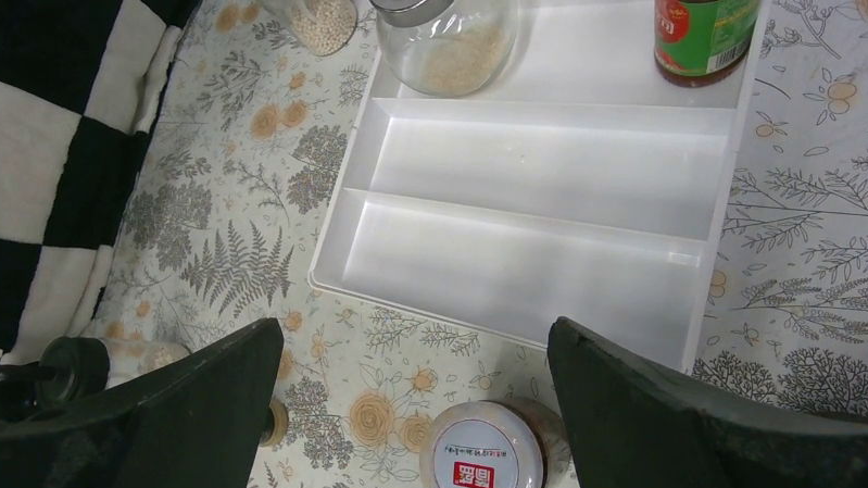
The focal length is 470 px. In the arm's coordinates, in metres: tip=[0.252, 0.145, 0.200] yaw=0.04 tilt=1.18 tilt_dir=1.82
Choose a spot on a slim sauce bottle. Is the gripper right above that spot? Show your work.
Slim sauce bottle: pixel (703, 27)
Spot straight below the gripper: (546, 358)
Offset right in the picture ≈ 0.112 m
Offset up in the picture ≈ 0.170 m
Picture right, in the arm's axes = (cos(yaw), sin(yaw)) = (cos(0.04), sin(0.04)) = (0.999, 0.040)
Picture up, in the arm's axes = (-sin(yaw), cos(yaw)) = (-0.040, 0.999)
Move = offset right × picture right + offset up × picture up = 0.112 × (0.999, 0.040) + 0.170 × (-0.040, 0.999) = (0.105, 0.174) m
New position = tip + move = (0.252, 0.145) + (0.105, 0.174) = (0.357, 0.319) m
Length of the move = √(0.105² + 0.174²) = 0.203 m
Lined up (within 0.02 m)? 0.203 ≥ 0.02, so no
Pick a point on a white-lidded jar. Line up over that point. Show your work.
White-lidded jar: pixel (492, 439)
Spot straight below the gripper: (546, 358)
Offset right in the picture ≈ -0.008 m
Offset up in the picture ≈ -0.044 m
Picture right, in the arm's axes = (cos(yaw), sin(yaw)) = (cos(0.04), sin(0.04)) = (0.999, 0.040)
Picture up, in the arm's axes = (-sin(yaw), cos(yaw)) = (-0.040, 0.999)
Move = offset right × picture right + offset up × picture up = -0.008 × (0.999, 0.040) + (-0.044) × (-0.040, 0.999) = (-0.006, -0.044) m
New position = tip + move = (0.252, 0.145) + (-0.006, -0.044) = (0.246, 0.101) m
Length of the move = √((-0.006)² + (-0.044)²) = 0.044 m
Lined up before moving (within 0.02 m)? 0.044 ≥ 0.02, so no
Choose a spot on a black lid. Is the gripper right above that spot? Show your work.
Black lid: pixel (76, 355)
Spot straight below the gripper: (546, 358)
Offset right in the picture ≈ -0.352 m
Offset up in the picture ≈ 0.006 m
Picture right, in the arm's axes = (cos(yaw), sin(yaw)) = (cos(0.04), sin(0.04)) = (0.999, 0.040)
Picture up, in the arm's axes = (-sin(yaw), cos(yaw)) = (-0.040, 0.999)
Move = offset right × picture right + offset up × picture up = -0.352 × (0.999, 0.040) + 0.006 × (-0.040, 0.999) = (-0.352, -0.008) m
New position = tip + move = (0.252, 0.145) + (-0.352, -0.008) = (-0.100, 0.137) m
Length of the move = √((-0.352)² + (-0.008)²) = 0.352 m
Lined up (within 0.02 m)? 0.352 ≥ 0.02, so no
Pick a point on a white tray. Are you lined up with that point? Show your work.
White tray: pixel (530, 200)
Spot straight below the gripper: (546, 358)
Offset right in the picture ≈ -0.002 m
Offset up in the picture ≈ 0.114 m
Picture right, in the arm's axes = (cos(yaw), sin(yaw)) = (cos(0.04), sin(0.04)) = (0.999, 0.040)
Picture up, in the arm's axes = (-sin(yaw), cos(yaw)) = (-0.040, 0.999)
Move = offset right × picture right + offset up × picture up = -0.002 × (0.999, 0.040) + 0.114 × (-0.040, 0.999) = (-0.007, 0.114) m
New position = tip + move = (0.252, 0.145) + (-0.007, 0.114) = (0.245, 0.259) m
Length of the move = √((-0.007)² + 0.114²) = 0.114 m
Lined up (within 0.02 m)? 0.114 ≥ 0.02, so no
